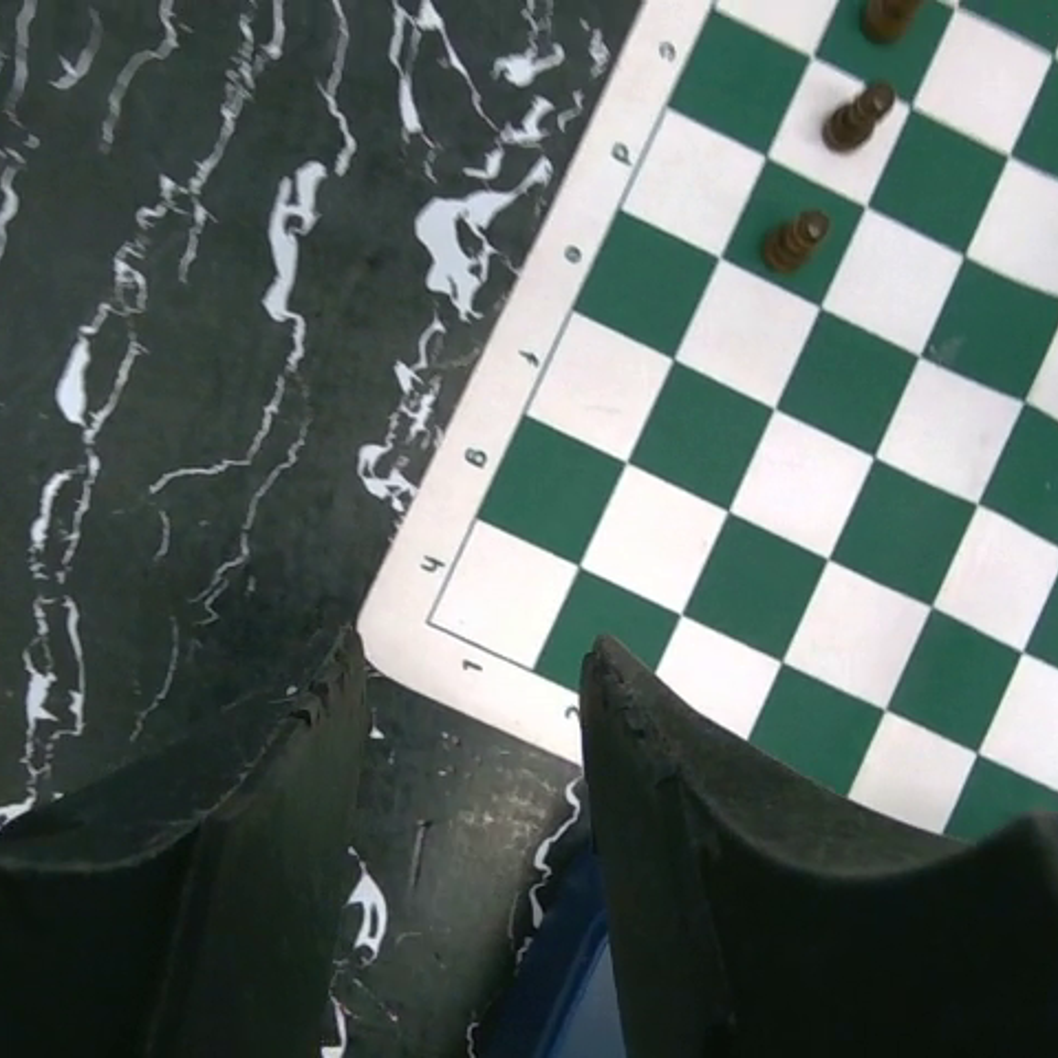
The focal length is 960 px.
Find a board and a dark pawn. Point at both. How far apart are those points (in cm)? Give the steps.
Board: pixel (977, 490), depth ≈ 31.3 cm
Dark pawn: pixel (854, 120), depth ≈ 29.5 cm
Difference in the image plane ≈ 12.4 cm
Depth difference = 31.3 − 29.5 = 1.8 cm
Distance = √(difference in the image plane² + depth difference²) = √(12.4² + 1.8²) = 12.5 cm
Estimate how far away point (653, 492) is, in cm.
31.0
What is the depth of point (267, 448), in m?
0.307
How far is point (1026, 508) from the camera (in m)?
0.314
